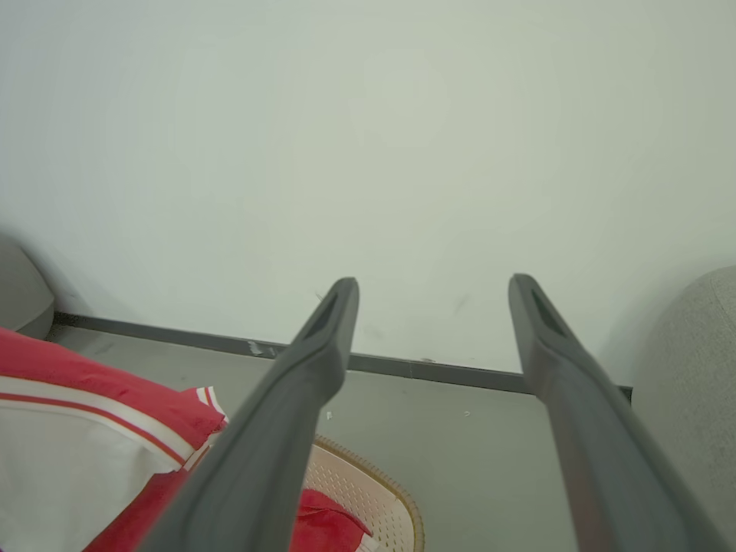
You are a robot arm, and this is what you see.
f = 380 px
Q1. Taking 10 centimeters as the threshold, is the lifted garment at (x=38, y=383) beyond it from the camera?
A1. Yes.

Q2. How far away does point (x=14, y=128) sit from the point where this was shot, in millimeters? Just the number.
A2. 745

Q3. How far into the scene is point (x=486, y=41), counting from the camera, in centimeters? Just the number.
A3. 39.0

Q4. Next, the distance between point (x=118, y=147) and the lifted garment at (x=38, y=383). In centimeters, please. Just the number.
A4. 56.0

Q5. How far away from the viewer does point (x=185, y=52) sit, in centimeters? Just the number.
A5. 53.6

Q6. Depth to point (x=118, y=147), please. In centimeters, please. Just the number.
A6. 67.9

